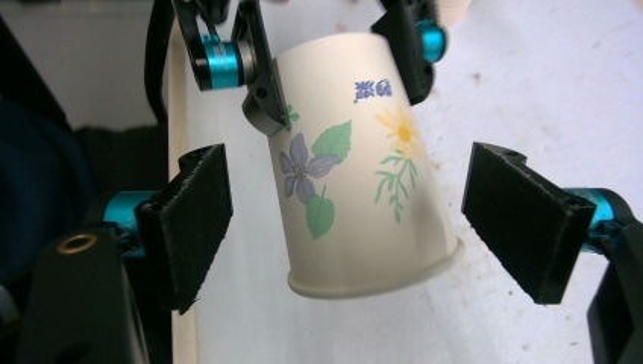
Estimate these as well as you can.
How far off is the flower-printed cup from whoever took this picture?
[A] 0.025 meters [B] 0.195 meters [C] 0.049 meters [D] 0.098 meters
D
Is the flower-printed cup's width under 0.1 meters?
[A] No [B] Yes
B
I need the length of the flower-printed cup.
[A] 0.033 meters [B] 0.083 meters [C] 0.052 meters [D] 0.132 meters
B
